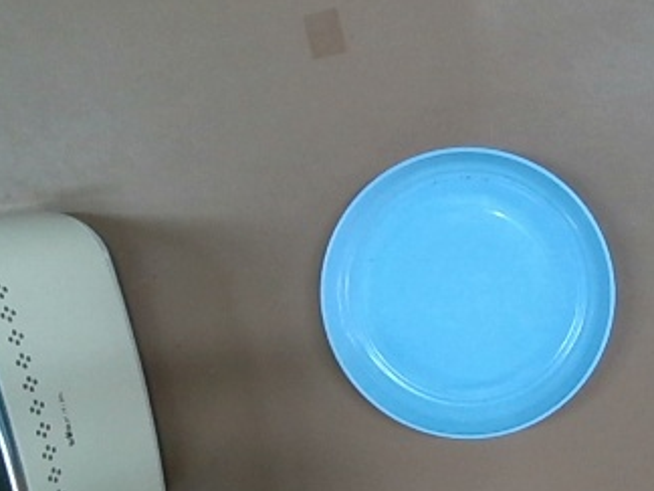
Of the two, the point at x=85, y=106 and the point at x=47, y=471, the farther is the point at x=85, y=106.
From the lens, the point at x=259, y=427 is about 23 inches away.
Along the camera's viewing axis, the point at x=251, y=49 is 22 inches out.
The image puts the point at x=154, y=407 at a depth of 23 inches.
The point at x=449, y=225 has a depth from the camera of 21 inches.
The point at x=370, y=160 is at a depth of 22 inches.
